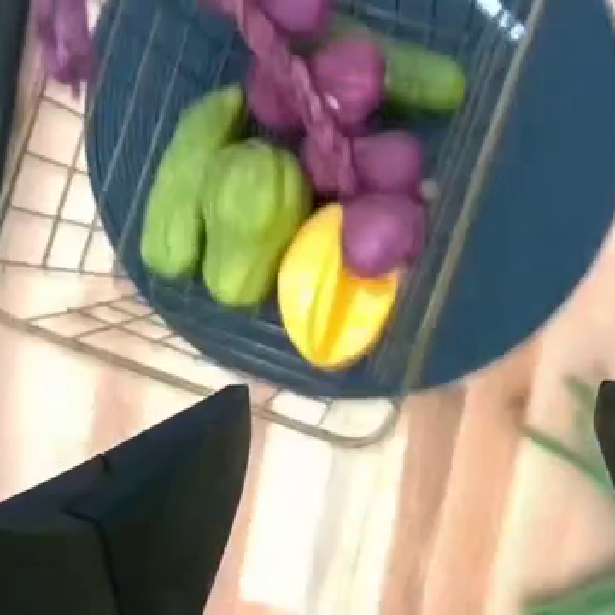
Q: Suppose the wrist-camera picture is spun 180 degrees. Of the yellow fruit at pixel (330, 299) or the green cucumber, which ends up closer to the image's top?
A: The yellow fruit.
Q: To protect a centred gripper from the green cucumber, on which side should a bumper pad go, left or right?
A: Right.
